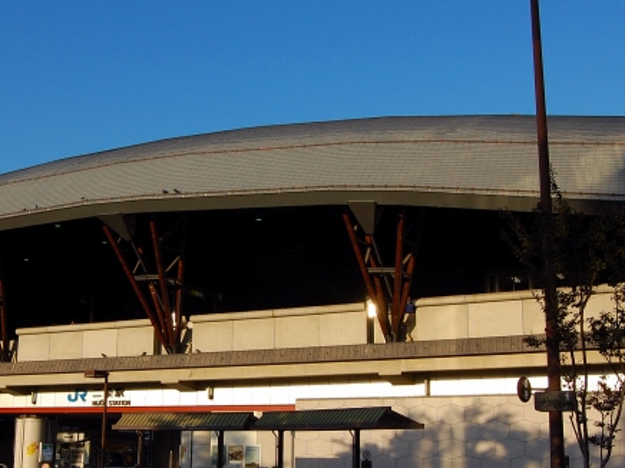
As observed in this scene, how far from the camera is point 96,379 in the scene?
4148 centimetres

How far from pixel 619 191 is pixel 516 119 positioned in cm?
964

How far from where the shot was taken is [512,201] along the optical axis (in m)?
31.2

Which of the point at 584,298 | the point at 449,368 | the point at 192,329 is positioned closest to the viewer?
the point at 584,298

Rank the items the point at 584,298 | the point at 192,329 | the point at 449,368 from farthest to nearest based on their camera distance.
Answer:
1. the point at 192,329
2. the point at 449,368
3. the point at 584,298

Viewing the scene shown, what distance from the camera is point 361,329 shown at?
36402 mm

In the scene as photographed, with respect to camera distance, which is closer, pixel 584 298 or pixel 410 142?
pixel 584 298

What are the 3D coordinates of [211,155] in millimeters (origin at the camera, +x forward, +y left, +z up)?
(39825, 4284, 3336)

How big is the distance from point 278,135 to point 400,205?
30.9 ft

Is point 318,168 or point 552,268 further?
point 318,168

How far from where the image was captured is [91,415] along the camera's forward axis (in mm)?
43091

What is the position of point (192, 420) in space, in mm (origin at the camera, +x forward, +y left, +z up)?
(33140, 4243, -6607)

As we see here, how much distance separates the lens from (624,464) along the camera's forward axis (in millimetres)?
29611

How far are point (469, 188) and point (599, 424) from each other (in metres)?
20.3

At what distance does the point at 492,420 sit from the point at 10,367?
23370 mm

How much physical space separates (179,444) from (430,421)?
41.3 feet

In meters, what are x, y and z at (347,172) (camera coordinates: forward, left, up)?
(34.95, -1.28, 2.27)

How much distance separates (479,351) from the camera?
32.9 metres

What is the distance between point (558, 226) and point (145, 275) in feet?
94.1

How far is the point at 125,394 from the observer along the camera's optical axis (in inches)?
1647

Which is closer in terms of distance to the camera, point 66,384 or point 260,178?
point 260,178

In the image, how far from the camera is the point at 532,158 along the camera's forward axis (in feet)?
110

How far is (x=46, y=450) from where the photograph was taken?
43.5 metres
